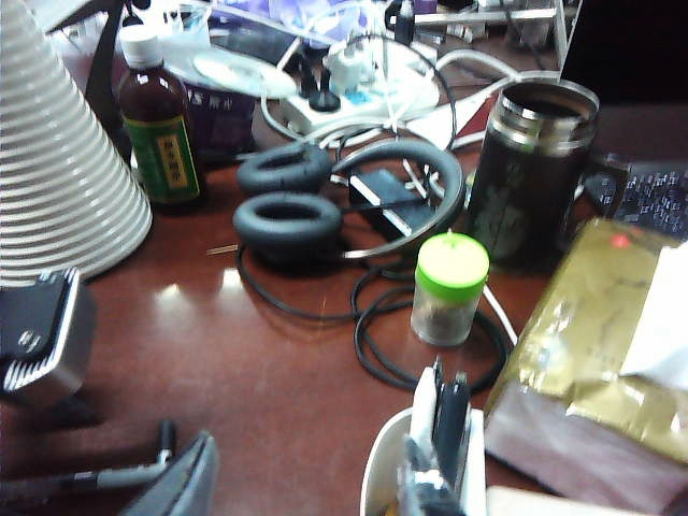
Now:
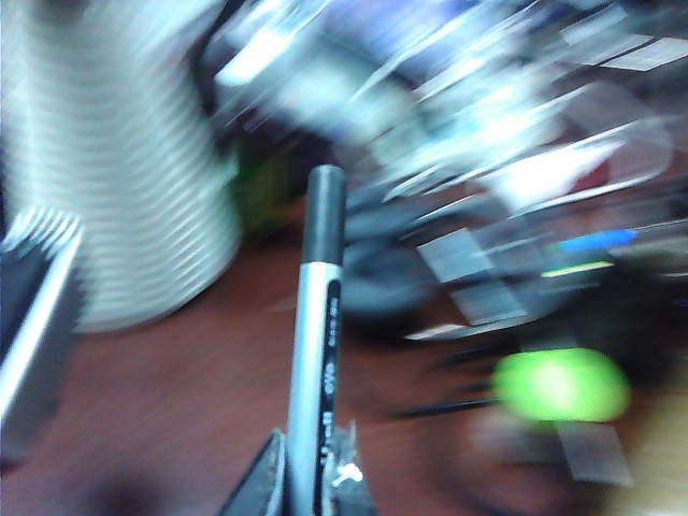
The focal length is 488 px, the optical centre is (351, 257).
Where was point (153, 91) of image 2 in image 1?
[48, 77]
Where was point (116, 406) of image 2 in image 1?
hidden
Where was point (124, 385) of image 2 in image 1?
hidden
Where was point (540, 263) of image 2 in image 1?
hidden
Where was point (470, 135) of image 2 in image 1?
[370, 106]
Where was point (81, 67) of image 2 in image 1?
out of view
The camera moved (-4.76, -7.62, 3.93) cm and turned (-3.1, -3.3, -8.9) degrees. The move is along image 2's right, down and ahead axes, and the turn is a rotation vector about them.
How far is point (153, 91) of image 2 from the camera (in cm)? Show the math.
Same point in image 1: (48, 77)
Lens distortion: small
Without the rotation = (48, 77) rotated by (3.1, 3.3, 8.9) degrees = (112, 10)
Disparity in y = 10 - 91 = -81 px
Pixels from centre = 10 - 257 = -247 px
Depth = (focal length · move down - pixels from centre · move ahead) / disparity = (488 · (-7.62) - (-247) · 3.93) / (-81) = (-3718.56 - (-970.71)) / (-81) = -2747.85 / (-81) = 33.9 cm
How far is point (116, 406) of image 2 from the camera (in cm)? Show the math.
Same point in image 1: hidden, so can't triangulate
Depth ≈ 35.3 cm
